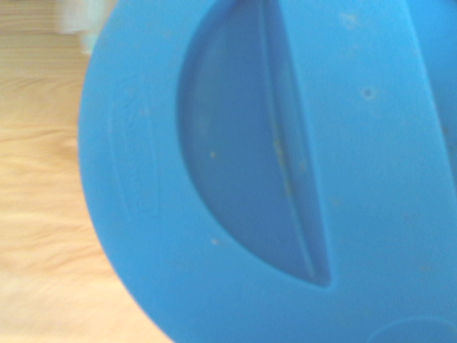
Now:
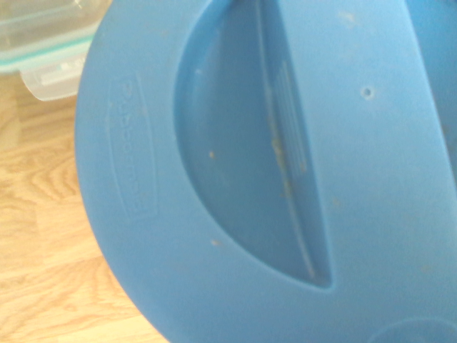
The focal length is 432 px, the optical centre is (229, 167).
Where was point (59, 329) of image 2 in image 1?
[86, 277]
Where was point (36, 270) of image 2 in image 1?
[82, 225]
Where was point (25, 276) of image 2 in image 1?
[72, 227]
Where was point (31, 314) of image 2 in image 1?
[67, 259]
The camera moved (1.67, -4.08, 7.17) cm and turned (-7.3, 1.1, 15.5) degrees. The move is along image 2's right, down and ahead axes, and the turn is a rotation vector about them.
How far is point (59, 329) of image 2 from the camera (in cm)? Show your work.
Match in image 1: (86, 277)
Lens distortion: small
Corrected for the turn = (86, 277) rotated by (7.3, -1.1, -15.5) degrees = (108, 255)
Disparity in y = 255 - 329 = -74 px
Pixels from centre = 255 - 167 = 88 px
Depth = (focal length * move down - pixels from centre * move ahead) / disparity = (432 * (-4.08) - 88 * 7.17) / (-74) = (-1762.56 - 630.96) / (-74) = -2393.52 / (-74) = 32.3 cm
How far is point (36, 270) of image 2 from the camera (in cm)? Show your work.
Match in image 1: (82, 225)
Lens distortion: small
Corrected for the turn = (82, 225) rotated by (7.3, -1.1, -15.5) degrees = (88, 208)
Disparity in y = 208 - 270 = -62 px
Pixels from centre = 208 - 167 = 41 px
Depth = (focal length * move down - pixels from centre * move ahead) / disparity = (432 * (-4.08) - 41 * 7.17) / (-62) = (-1762.56 - 293.97) / (-62) = -2056.53 / (-62) = 33.2 cm
